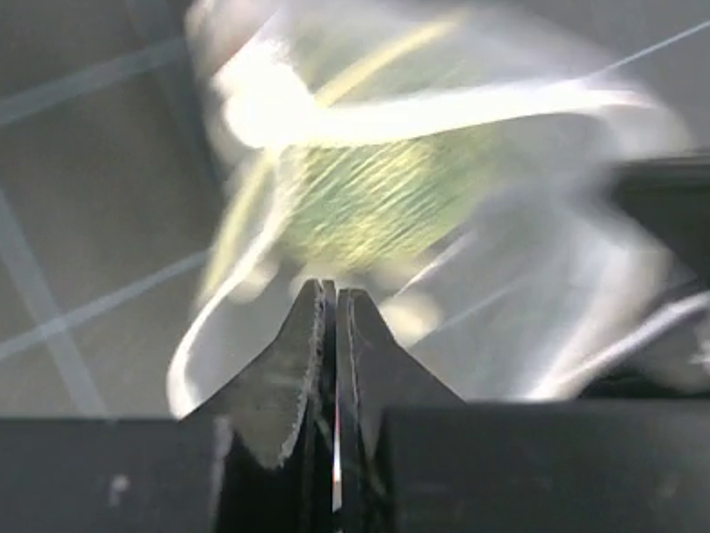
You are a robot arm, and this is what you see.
<question>what is distance of the surface at (535,29) to the camera</question>
<answer>The depth is 47.9 centimeters.</answer>
<question>What's the range from the camera to the surface at (405,2)?</question>
<answer>Close to 43.4 centimeters.</answer>
<question>Tell me if the surface at (555,58) is nearer to the camera than 98 centimeters. (yes/no)</question>
<answer>yes</answer>
<question>Measure the surface at (360,0) to the surface at (555,58), straight line.</question>
<answer>The distance is about 15.5 centimeters.</answer>
